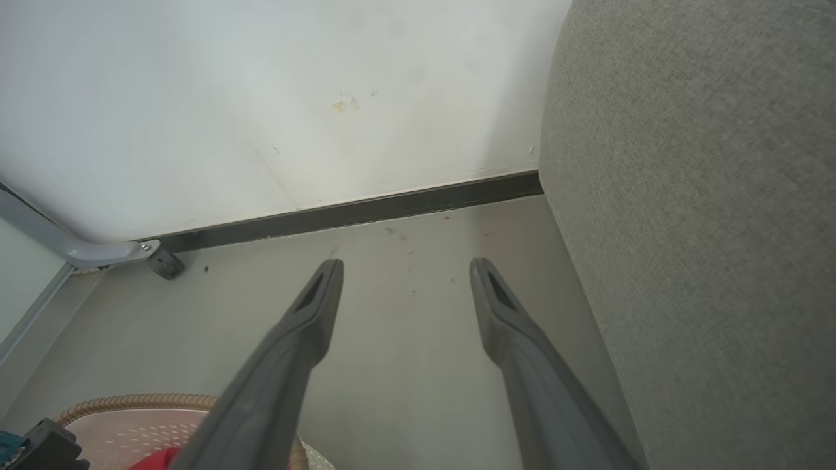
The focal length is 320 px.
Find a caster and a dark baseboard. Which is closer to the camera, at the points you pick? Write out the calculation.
Caster: pixel (166, 265), depth ≈ 59.5 cm
Dark baseboard: pixel (492, 190), depth ≈ 50.5 cm
Depths: 50.5 < 59.5
Closer: dark baseboard
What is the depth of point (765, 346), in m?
0.107
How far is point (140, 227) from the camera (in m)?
0.616
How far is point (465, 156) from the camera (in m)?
0.468
